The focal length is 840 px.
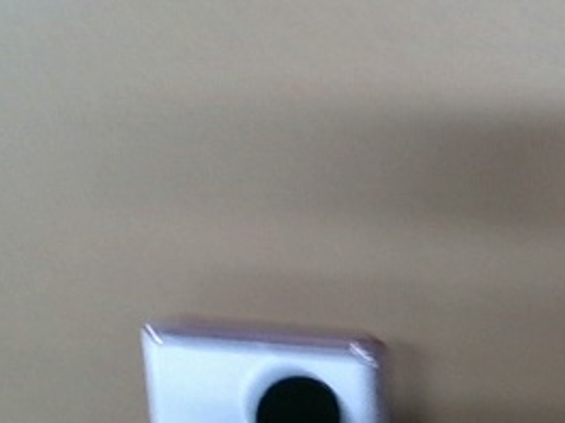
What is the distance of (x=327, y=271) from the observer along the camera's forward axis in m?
0.257

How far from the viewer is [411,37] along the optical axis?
23.3cm

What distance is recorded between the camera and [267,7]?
24.8cm

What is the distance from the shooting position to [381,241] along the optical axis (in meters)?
0.248

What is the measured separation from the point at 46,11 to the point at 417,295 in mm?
142

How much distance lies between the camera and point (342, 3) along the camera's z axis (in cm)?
23.9

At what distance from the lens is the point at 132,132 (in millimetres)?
274

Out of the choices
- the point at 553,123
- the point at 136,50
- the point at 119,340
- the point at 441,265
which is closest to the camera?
the point at 553,123

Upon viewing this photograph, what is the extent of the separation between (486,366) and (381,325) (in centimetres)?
3.5

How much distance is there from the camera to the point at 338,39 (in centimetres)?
24.2

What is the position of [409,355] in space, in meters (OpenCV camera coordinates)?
(0.039, 0.044, 0.251)

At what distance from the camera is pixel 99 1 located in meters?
0.269

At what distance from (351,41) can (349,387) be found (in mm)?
100

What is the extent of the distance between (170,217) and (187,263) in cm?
1.5

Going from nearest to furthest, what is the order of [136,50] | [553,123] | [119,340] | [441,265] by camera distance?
[553,123]
[441,265]
[136,50]
[119,340]

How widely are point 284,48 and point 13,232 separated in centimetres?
11.6

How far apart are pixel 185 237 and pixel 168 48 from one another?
5.7 cm

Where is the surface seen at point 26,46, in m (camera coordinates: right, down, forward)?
(-0.077, -0.050, 0.282)

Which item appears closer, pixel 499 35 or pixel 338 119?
pixel 499 35

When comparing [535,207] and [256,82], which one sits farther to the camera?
[256,82]

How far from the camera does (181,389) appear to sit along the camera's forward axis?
267 mm

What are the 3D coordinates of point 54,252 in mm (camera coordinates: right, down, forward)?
(-74, 14, 294)

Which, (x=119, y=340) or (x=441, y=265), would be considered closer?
(x=441, y=265)
